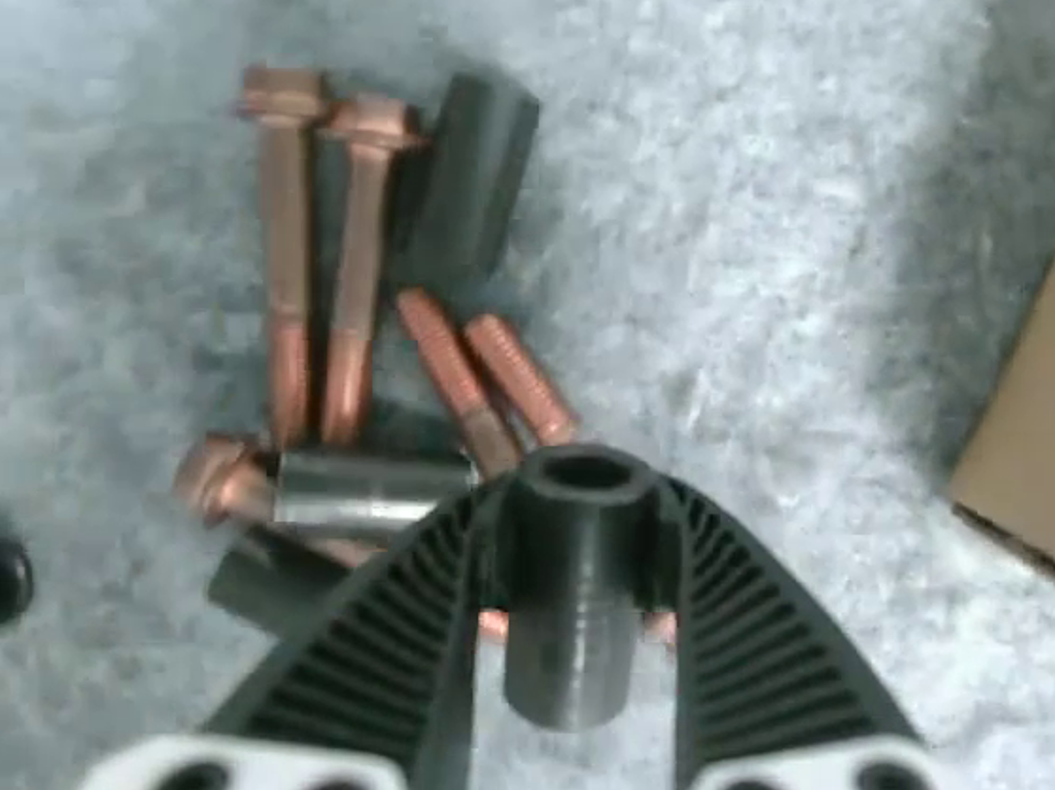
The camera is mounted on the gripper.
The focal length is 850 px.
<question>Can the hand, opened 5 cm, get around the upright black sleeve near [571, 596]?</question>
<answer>Yes.</answer>
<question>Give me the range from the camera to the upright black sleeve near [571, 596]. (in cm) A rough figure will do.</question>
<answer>Estimated at 12 cm.</answer>
